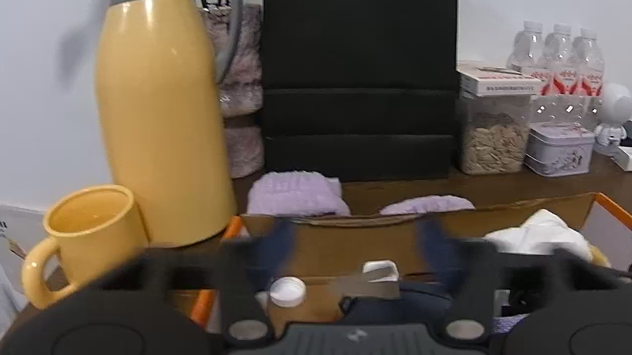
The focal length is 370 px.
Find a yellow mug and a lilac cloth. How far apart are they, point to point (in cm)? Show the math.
Yellow mug: pixel (97, 239), depth ≈ 23.5 cm
Lilac cloth: pixel (292, 192), depth ≈ 36.2 cm
Gap in the image plane ≈ 14.8 cm
Depth gap = 36.2 - 23.5 = 12.7 cm
Total distance = sqrt(gap in the image plane^2 + depth gap^2) = sqrt(14.8^2 + 12.7^2) = 19.5 cm
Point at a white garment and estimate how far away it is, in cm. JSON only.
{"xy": [543, 232], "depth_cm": 22.5}
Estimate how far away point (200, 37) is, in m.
0.334
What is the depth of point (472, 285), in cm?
7.5
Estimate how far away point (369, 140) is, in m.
0.494
